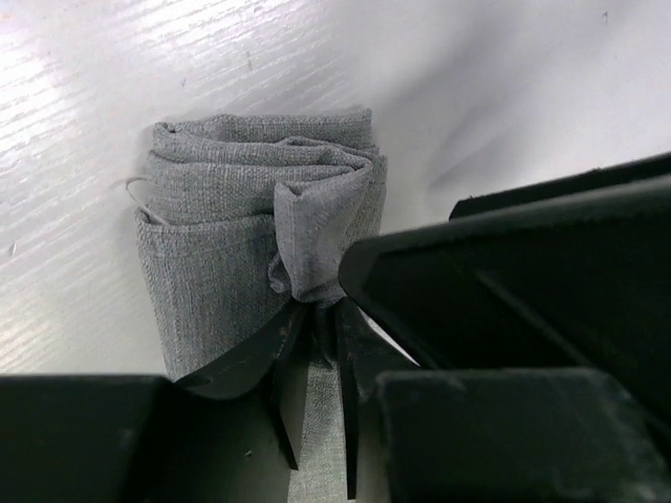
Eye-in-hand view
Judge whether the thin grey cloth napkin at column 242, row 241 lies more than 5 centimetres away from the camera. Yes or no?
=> Yes.
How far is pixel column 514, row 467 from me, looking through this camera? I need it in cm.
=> Roughly 2.9 centimetres.
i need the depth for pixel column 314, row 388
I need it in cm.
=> Close to 15.7 centimetres.
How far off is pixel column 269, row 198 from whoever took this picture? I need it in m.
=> Estimated at 0.126 metres.
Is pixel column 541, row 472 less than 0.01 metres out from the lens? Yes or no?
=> No.
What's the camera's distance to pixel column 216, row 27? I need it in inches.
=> It's about 4.5 inches away.
